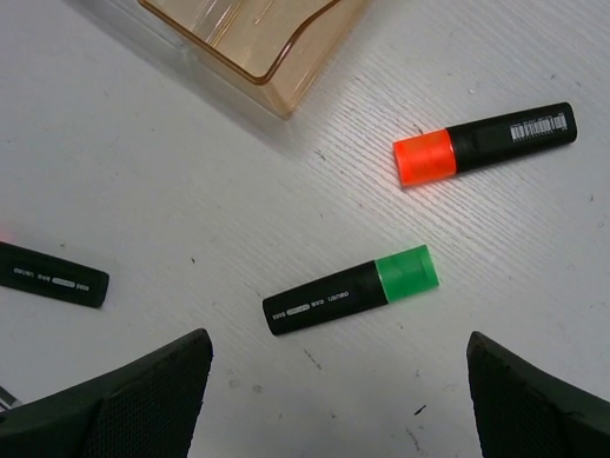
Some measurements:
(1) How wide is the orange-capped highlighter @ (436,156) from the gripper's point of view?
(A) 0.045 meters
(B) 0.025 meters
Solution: (B)
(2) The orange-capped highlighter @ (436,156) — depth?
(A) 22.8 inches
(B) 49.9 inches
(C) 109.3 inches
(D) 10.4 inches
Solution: (D)
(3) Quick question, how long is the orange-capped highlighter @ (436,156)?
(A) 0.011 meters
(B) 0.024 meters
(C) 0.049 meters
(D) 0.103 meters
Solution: (D)
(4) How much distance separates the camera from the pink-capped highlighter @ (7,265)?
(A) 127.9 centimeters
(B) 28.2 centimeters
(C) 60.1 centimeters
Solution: (B)
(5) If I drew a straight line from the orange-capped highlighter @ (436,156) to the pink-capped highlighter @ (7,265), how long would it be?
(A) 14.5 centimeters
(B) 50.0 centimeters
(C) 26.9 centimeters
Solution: (C)
